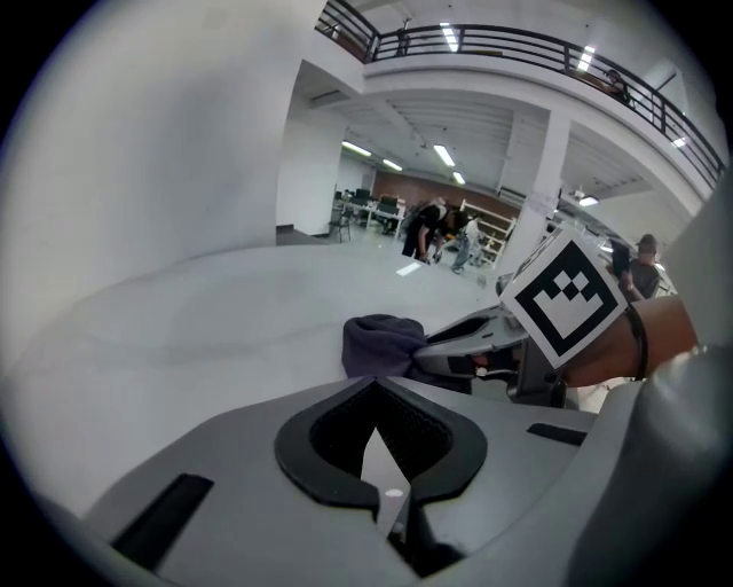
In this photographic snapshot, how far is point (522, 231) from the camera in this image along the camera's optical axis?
1.318m

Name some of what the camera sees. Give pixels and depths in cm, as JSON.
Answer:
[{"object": "cloth", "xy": [383, 345], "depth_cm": 17.4}]

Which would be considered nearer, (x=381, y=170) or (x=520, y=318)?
(x=520, y=318)

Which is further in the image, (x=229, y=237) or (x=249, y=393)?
(x=229, y=237)

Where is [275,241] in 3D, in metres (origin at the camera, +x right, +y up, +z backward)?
(-0.274, 0.146, -0.449)

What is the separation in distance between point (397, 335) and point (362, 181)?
18.361ft

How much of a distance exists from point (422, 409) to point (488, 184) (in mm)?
6338

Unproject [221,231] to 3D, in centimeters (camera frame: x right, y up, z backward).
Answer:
(-34.5, 14.2, -31.5)

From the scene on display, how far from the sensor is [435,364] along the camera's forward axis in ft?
0.513

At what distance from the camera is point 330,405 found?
70 mm

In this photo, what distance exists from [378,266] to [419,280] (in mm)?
111

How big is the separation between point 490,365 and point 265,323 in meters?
0.250

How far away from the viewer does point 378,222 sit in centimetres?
460.9

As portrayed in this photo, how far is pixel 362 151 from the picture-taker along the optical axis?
3916 millimetres

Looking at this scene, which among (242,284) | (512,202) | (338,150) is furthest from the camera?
(512,202)

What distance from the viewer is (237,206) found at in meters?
0.322

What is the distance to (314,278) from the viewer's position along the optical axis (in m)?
0.322

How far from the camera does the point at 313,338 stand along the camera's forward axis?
0.203 metres
